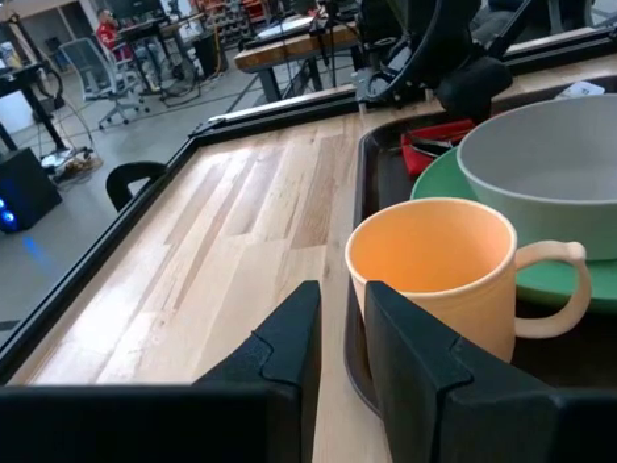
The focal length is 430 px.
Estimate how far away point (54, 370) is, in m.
0.35
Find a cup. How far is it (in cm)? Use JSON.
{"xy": [433, 246], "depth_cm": 25.3}
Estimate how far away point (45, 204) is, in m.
3.39
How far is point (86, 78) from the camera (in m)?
4.61
